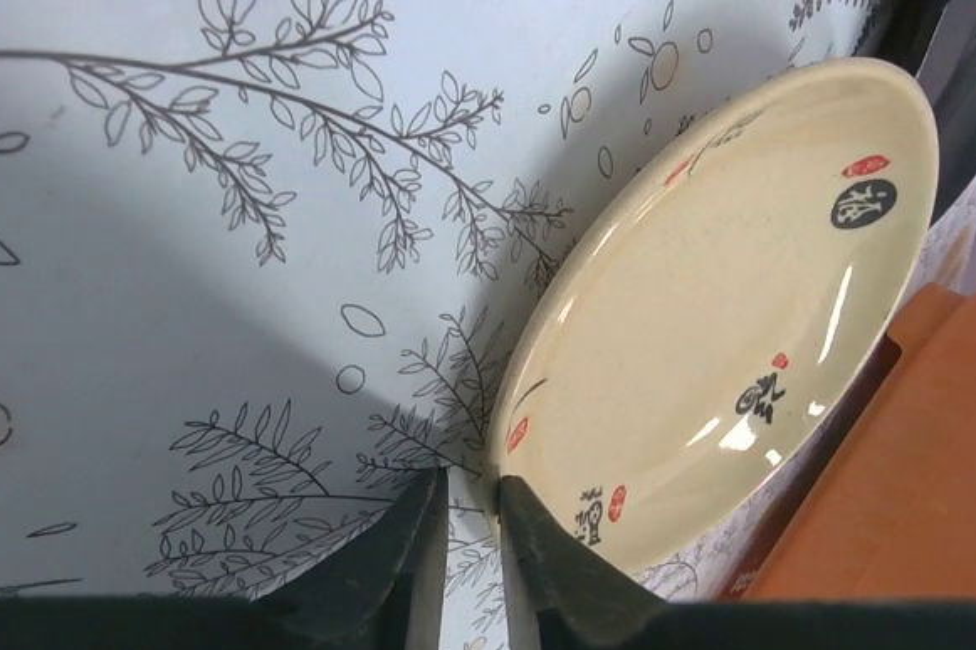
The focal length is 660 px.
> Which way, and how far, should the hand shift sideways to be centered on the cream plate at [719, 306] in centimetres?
right: 7.1 centimetres
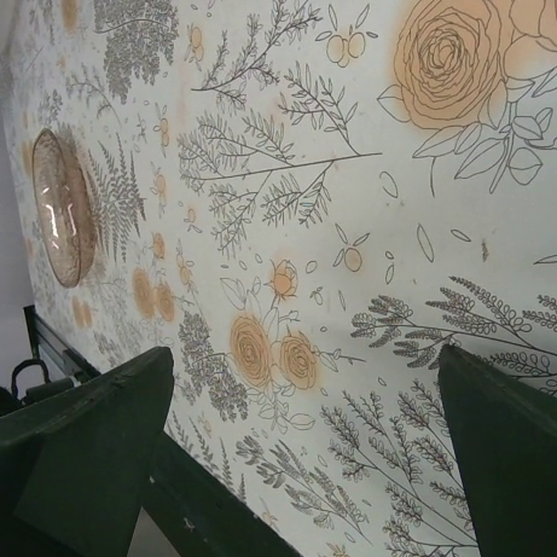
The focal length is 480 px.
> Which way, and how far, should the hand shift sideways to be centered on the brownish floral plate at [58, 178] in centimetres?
left: 24.1 centimetres
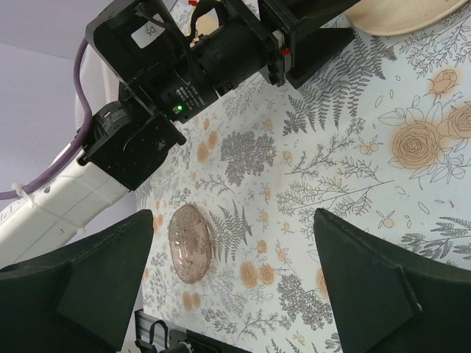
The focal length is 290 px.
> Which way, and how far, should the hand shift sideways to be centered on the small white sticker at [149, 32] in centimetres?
left: 6.8 centimetres
